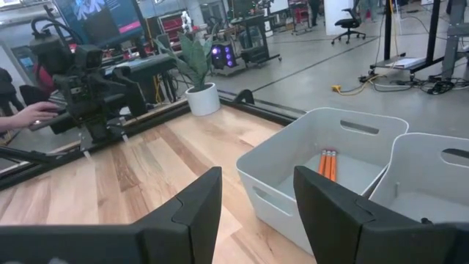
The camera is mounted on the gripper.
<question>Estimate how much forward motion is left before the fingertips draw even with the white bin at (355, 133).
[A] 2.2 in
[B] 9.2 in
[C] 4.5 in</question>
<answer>B</answer>
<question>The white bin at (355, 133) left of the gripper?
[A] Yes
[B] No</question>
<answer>B</answer>
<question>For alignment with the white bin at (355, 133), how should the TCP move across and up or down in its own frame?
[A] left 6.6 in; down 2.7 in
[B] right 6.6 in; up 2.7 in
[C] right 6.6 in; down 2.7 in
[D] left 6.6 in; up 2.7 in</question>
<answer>C</answer>
